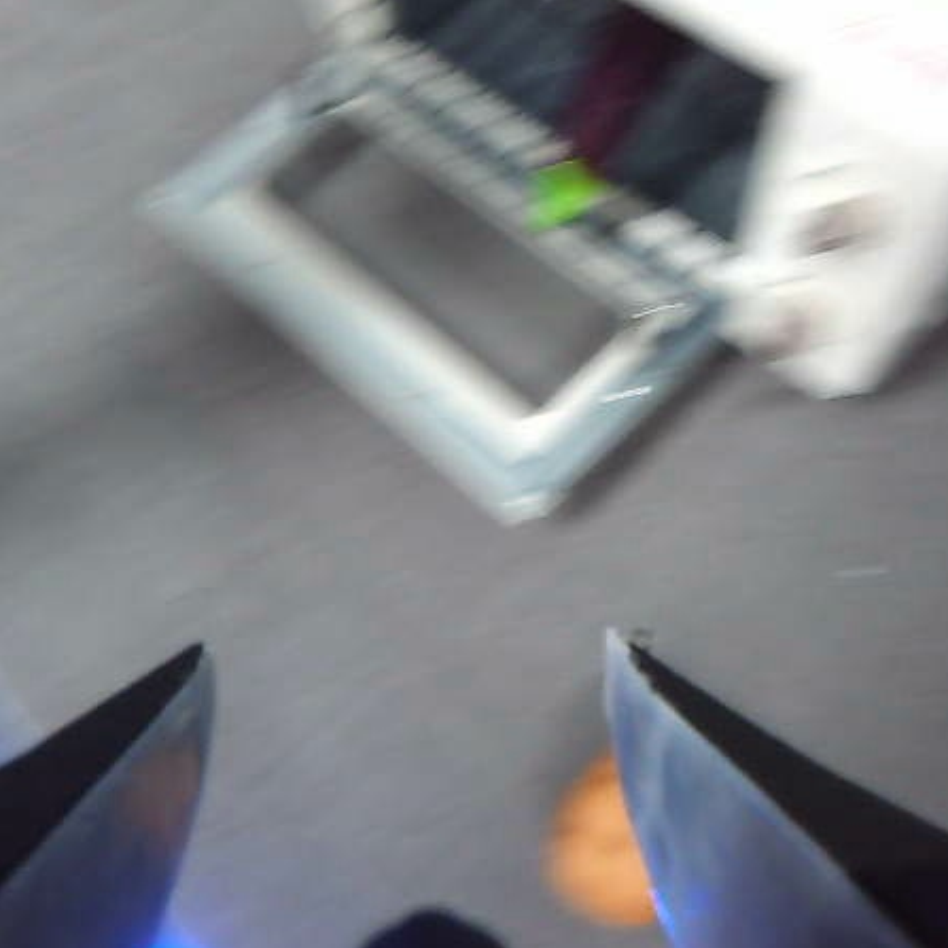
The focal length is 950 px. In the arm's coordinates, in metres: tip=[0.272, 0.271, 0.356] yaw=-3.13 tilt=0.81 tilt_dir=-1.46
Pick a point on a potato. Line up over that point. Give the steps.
Potato: at (601, 849)
Going straight down, the gripper lands at: (485, 847)
Gap right in the picture ≈ 0.048 m
Gap up in the picture ≈ -0.005 m
Picture right, in the arm's axes = (cos(yaw), sin(yaw)) = (cos(-3.13), sin(-3.13)) = (-1.000, -0.012)
Picture up, in the arm's axes = (-sin(yaw), cos(yaw)) = (0.012, -1.000)
Move = gap right * picture right + gap up * picture up = 0.048 * (-1.000, -0.012) + (-0.005) * (0.012, -1.000) = (-0.048, 0.004) m
Target = tip + move = (0.272, 0.271) + (-0.048, 0.004) = (0.224, 0.275) m
Distance to move = sqrt((-0.048)^2 + 0.004^2) = 0.048 m
Lined up before the move (within 0.02 m)? 0.048 >= 0.02, so no
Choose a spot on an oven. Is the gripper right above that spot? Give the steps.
Oven: at (830, 168)
Going straight down, the gripper lands at: (485, 847)
Gap right in the picture ≈ 0.136 m
Gap up in the picture ≈ 0.224 m
Picture right, in the arm's axes = (cos(yaw), sin(yaw)) = (cos(-3.13), sin(-3.13)) = (-1.000, -0.012)
Picture up, in the arm's axes = (-sin(yaw), cos(yaw)) = (0.012, -1.000)
Move = gap right * picture right + gap up * picture up = 0.136 * (-1.000, -0.012) + 0.224 * (0.012, -1.000) = (-0.133, -0.226) m
Target = tip + move = (0.272, 0.271) + (-0.133, -0.226) = (0.139, 0.045) m
Distance to move = sqrt((-0.133)^2 + (-0.226)^2) = 0.262 m
Lined up (within 0.02 m)? 0.262 >= 0.02, so no
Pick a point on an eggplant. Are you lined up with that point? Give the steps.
Eggplant: at (571, 189)
Going straight down, the gripper lands at: (485, 847)
Gap right in the picture ≈ 0.052 m
Gap up in the picture ≈ 0.323 m
Picture right, in the arm's axes = (cos(yaw), sin(yaw)) = (cos(-3.13), sin(-3.13)) = (-1.000, -0.012)
Picture up, in the arm's axes = (-sin(yaw), cos(yaw)) = (0.012, -1.000)
Move = gap right * picture right + gap up * picture up = 0.052 * (-1.000, -0.012) + 0.323 * (0.012, -1.000) = (-0.048, -0.324) m
Target = tip + move = (0.272, 0.271) + (-0.048, -0.324) = (0.224, -0.053) m
Distance to move = sqrt((-0.048)^2 + (-0.324)^2) = 0.328 m
Lined up (within 0.02 m)? 0.328 >= 0.02, so no
